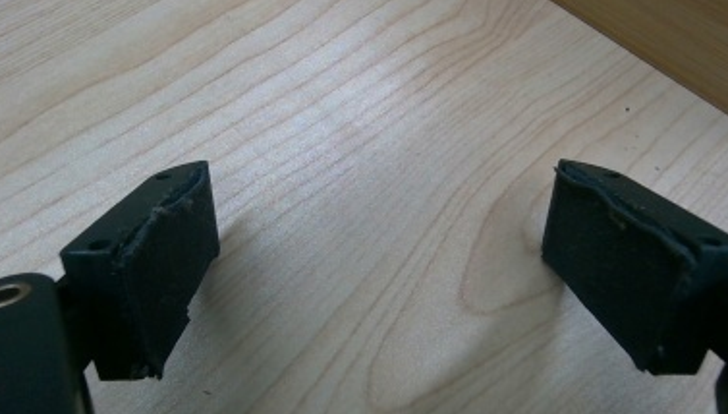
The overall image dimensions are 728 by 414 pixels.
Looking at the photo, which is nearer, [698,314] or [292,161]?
[698,314]

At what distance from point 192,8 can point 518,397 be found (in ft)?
0.46

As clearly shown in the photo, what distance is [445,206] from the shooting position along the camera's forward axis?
0.347 feet

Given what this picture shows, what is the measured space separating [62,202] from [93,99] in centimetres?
3.1

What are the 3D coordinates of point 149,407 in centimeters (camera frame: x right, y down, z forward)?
(-4.4, 4.1, 8.6)

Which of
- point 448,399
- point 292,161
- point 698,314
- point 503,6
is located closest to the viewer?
point 698,314

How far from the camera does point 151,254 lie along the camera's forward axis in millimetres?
66

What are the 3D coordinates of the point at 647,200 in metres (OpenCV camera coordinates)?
(0.048, -0.001, 0.072)

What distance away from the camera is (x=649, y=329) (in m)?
0.07

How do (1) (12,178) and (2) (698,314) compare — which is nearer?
(2) (698,314)

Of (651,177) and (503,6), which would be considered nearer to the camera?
(651,177)

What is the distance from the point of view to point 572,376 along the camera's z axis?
9.2cm

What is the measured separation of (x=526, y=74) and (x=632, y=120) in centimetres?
3.1

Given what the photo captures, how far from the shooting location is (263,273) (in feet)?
0.32

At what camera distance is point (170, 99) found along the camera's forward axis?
11.6 centimetres

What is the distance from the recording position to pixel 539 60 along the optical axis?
125 millimetres

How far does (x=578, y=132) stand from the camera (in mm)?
115

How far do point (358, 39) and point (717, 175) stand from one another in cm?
10.5

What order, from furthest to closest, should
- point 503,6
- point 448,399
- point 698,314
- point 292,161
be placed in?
point 503,6, point 292,161, point 448,399, point 698,314

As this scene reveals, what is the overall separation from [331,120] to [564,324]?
0.08m

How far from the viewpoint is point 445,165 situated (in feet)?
0.36

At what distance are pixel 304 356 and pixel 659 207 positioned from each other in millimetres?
73

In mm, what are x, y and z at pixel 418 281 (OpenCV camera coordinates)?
(12, 17, 98)
